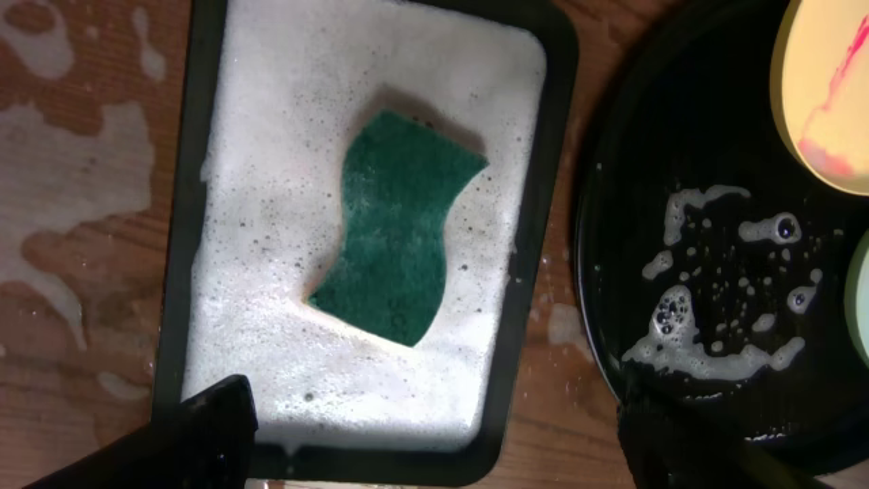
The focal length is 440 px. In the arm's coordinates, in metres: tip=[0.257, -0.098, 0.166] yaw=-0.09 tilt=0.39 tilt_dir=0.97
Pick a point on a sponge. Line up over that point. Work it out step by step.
Sponge: at (393, 232)
Spot straight below the gripper: (381, 275)
Error right in the picture ≈ 0.007 m
Error up in the picture ≈ 0.023 m
Picture right, in the arm's axes = (cos(yaw), sin(yaw)) = (cos(-0.09), sin(-0.09)) = (0.996, -0.090)
Picture up, in the arm's axes = (-sin(yaw), cos(yaw)) = (0.090, 0.996)
Move = error right · picture right + error up · picture up = 0.007 · (0.996, -0.090) + 0.023 · (0.090, 0.996) = (0.009, 0.022) m
Target = tip + move = (0.257, -0.098) + (0.009, 0.022) = (0.266, -0.076) m
Length of the move = √(0.009² + 0.022²) = 0.024 m
Already lined up (within 0.02 m)? 0.024 ≥ 0.02, so no
